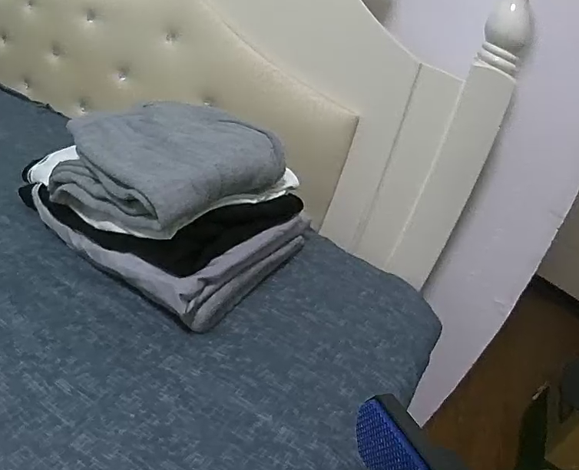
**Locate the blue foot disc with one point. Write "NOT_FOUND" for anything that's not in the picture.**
NOT_FOUND

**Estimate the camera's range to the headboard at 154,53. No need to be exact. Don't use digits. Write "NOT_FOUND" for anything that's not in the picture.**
Seven hundred seventy-eight millimetres.

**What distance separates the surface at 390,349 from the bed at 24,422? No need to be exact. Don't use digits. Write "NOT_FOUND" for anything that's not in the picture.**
Four hundred fifty-seven millimetres.

